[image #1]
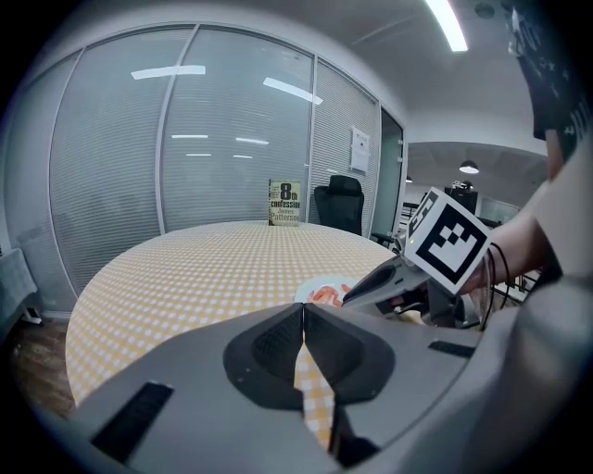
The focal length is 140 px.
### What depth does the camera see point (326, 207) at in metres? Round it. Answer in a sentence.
It's roughly 1.16 m from the lens.

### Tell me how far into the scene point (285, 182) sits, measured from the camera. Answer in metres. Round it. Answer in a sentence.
The depth is 0.70 m.

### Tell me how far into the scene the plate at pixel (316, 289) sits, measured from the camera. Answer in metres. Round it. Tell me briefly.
Somewhere near 0.25 m.

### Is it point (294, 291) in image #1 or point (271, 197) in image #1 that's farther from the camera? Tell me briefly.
Point (271, 197) in image #1, by depth.

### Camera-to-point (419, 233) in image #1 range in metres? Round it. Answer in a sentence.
It's 0.10 m away.

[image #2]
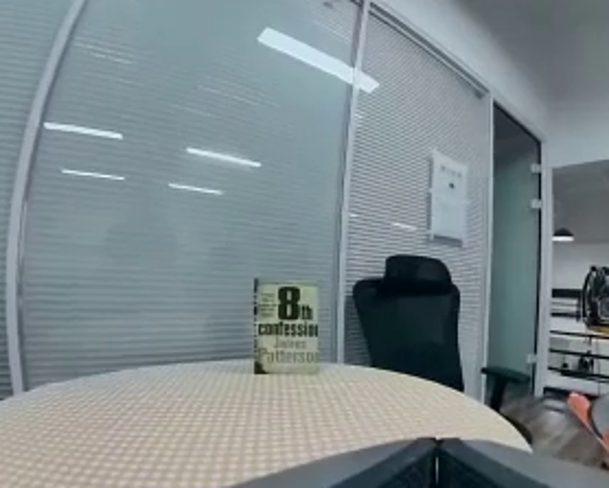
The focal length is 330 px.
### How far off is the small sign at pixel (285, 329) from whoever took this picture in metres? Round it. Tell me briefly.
Roughly 0.87 m from the viewpoint.

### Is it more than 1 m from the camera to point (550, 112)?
Yep.

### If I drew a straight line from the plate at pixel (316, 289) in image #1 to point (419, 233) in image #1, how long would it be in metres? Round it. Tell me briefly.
About 0.19 m apart.

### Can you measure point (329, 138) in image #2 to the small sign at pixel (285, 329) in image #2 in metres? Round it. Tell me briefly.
Roughly 0.83 m.

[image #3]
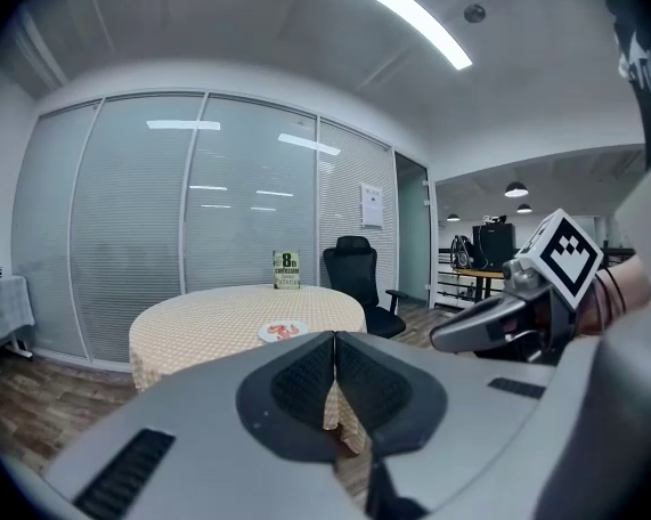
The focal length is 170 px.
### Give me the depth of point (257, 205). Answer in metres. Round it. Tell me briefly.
1.26 m.

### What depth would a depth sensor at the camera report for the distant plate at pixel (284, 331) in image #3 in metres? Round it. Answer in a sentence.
Its depth is about 0.51 m.

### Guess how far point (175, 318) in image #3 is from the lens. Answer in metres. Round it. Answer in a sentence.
Point (175, 318) in image #3 sits about 0.53 m away.

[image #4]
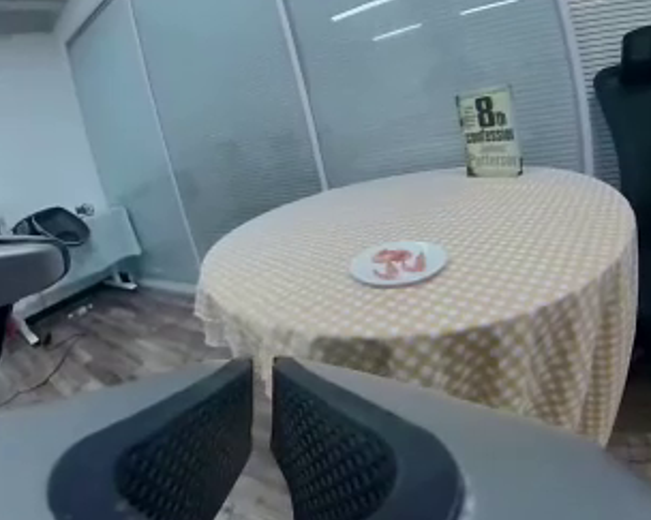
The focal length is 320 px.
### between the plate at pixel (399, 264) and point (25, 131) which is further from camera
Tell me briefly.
Farther: point (25, 131)

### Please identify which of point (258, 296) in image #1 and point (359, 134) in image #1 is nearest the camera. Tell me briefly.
Point (258, 296) in image #1, I think.

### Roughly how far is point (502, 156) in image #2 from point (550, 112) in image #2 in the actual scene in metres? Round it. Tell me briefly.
Roughly 0.74 m.

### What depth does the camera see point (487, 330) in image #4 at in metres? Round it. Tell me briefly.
Looks like 0.35 m.

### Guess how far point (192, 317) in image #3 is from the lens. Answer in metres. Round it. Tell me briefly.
0.56 m from the camera.

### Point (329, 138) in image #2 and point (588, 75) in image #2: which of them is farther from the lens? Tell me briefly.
Point (588, 75) in image #2.

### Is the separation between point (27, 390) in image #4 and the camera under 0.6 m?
Nope.

